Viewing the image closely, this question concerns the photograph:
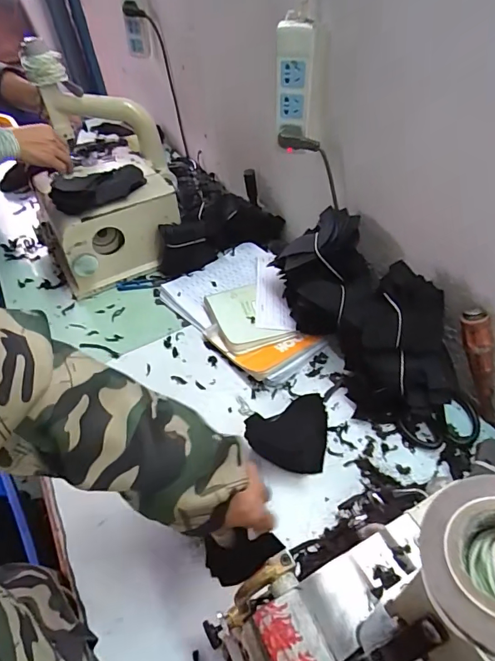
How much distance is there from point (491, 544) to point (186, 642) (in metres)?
0.374

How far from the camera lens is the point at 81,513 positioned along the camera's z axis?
52.9cm

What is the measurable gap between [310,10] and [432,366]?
1.574 ft

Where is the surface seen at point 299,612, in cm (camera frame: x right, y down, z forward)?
(3.8, 20.8, 32.0)

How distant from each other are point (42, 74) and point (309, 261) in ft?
2.127

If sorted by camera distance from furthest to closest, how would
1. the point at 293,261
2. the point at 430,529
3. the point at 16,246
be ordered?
the point at 16,246 → the point at 293,261 → the point at 430,529

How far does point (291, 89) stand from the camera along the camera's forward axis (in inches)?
23.94

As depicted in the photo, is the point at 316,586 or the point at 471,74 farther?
the point at 471,74

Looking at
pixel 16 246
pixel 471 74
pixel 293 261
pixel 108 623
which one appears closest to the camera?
pixel 108 623

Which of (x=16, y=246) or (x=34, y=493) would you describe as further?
(x=34, y=493)

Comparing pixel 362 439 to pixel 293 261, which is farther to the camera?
pixel 293 261

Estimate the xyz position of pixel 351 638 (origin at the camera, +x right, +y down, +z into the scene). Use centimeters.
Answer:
(7.3, 21.7, 30.7)

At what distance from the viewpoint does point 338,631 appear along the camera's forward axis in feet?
1.020

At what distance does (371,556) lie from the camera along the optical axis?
342mm

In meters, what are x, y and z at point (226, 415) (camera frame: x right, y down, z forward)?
(-0.031, 0.120, 0.609)

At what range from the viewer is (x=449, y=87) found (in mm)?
516

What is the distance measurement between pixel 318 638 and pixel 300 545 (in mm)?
179

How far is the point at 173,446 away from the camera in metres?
0.370

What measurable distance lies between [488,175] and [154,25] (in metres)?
0.995

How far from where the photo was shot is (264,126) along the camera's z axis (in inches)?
47.05

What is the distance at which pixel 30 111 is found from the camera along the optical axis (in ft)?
3.351

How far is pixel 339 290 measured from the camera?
2.058 ft

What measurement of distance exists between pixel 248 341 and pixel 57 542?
1.192ft
